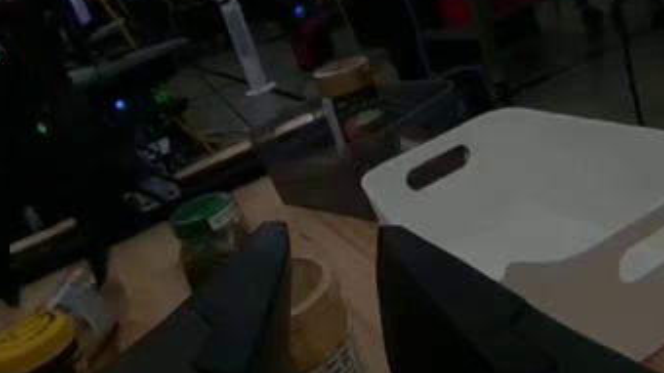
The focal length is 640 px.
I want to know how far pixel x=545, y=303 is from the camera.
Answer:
29.7 cm.
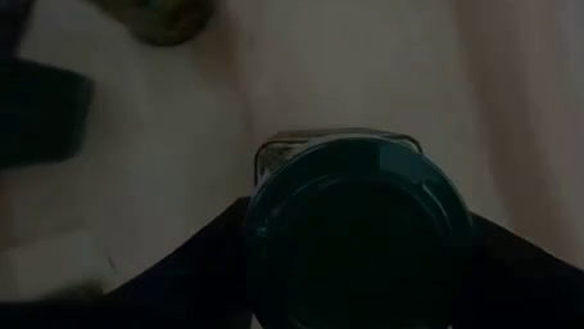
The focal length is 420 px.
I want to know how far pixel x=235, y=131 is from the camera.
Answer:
20.9 cm.
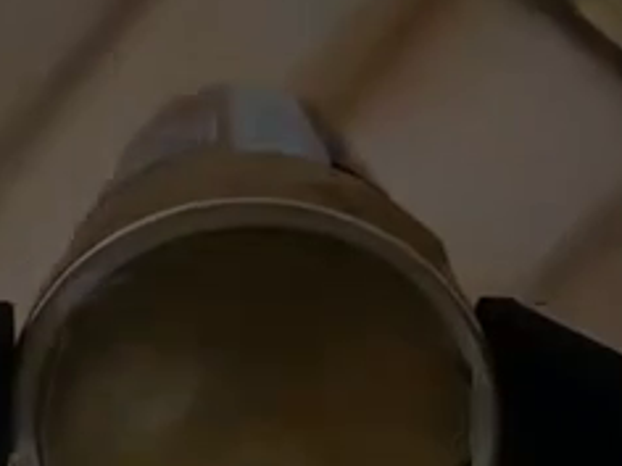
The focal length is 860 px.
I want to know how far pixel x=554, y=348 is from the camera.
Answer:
9.5 cm.
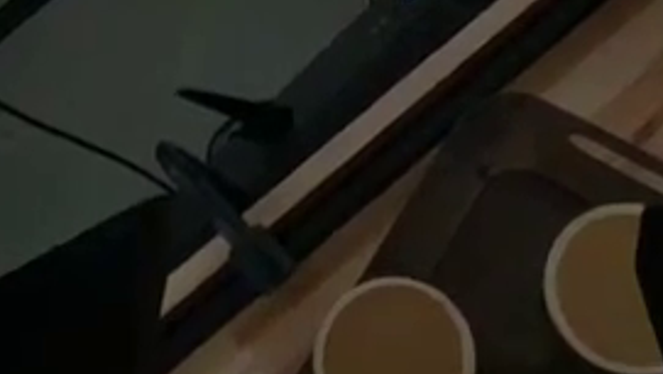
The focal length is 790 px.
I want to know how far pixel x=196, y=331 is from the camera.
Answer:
41.7 cm.
